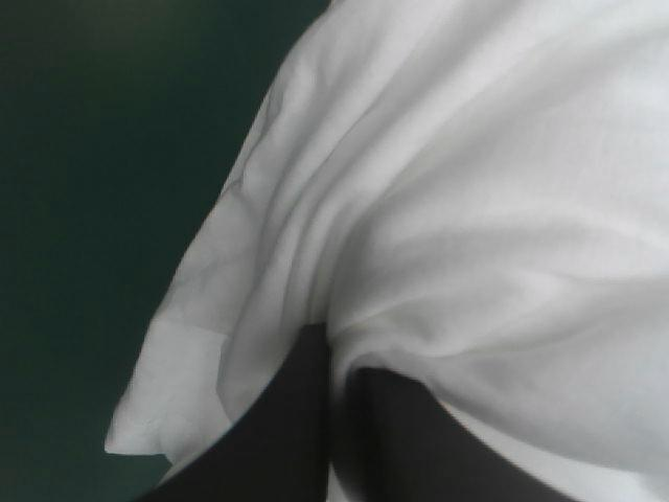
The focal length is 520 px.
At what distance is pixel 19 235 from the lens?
6.85 inches

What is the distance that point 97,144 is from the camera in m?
0.158

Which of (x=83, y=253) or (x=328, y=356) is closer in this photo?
(x=328, y=356)

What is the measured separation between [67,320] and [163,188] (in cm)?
6.5

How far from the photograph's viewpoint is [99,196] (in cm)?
16.4

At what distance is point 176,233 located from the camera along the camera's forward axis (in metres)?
0.163

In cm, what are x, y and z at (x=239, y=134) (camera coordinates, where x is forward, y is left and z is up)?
(14.8, 2.7, 2.7)

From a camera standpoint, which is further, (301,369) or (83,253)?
(83,253)

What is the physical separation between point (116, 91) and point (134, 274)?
0.059 m

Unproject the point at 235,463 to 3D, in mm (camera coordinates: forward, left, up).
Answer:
(68, 13, -31)

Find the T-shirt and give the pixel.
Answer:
(470, 208)

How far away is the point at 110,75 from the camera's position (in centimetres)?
15.0

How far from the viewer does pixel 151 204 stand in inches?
6.35

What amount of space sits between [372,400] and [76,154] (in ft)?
0.407

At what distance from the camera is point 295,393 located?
0.288 ft

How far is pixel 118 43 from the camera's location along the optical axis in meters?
0.146

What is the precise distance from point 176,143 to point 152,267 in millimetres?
43

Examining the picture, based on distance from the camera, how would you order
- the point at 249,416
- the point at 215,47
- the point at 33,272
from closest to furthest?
1. the point at 249,416
2. the point at 215,47
3. the point at 33,272
